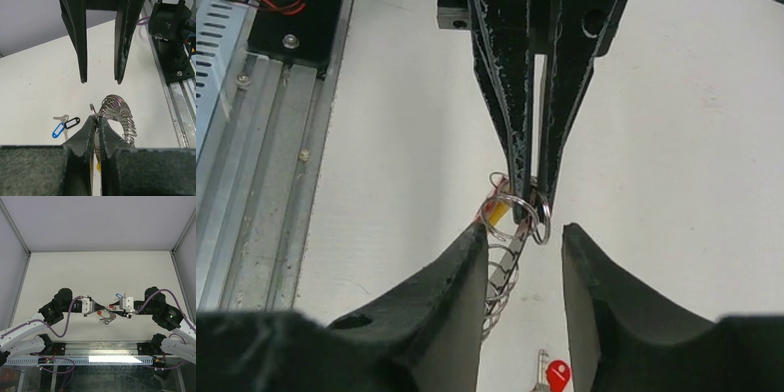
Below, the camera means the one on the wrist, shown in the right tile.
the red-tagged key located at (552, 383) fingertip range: 30 centimetres
